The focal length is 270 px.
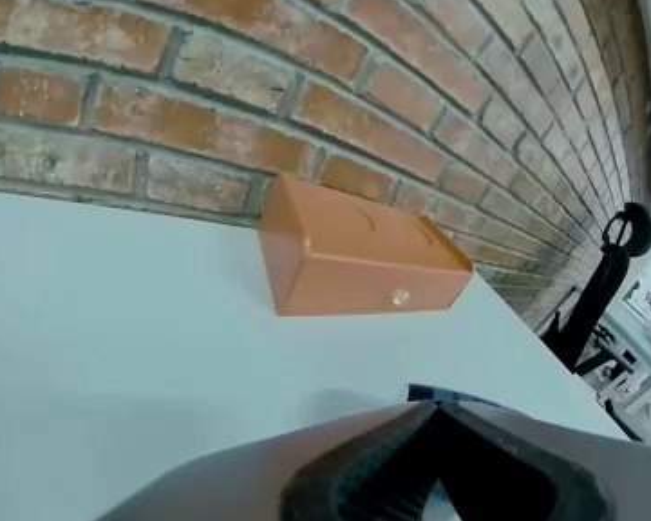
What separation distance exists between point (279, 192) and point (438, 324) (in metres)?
0.246

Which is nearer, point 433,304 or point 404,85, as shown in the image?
point 404,85

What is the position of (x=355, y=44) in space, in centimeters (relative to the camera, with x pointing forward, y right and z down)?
(24.7, 1.4, -22.2)

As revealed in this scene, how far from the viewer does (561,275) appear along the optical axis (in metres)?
0.894

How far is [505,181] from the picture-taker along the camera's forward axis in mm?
429

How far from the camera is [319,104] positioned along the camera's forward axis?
281 mm

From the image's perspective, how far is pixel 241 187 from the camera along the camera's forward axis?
317 mm

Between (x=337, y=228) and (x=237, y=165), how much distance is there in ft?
0.426

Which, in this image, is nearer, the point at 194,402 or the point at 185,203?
the point at 194,402

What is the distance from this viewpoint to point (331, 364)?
0.748 ft

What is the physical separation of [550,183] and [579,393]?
0.472 meters

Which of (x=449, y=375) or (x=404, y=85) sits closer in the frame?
(x=449, y=375)

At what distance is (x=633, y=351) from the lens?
0.770m

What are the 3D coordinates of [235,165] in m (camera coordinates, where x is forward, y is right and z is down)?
(0.301, -0.099, -0.100)

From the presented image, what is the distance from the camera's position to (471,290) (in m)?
0.444

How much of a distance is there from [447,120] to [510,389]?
1.210 ft

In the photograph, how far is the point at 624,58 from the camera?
0.272 metres
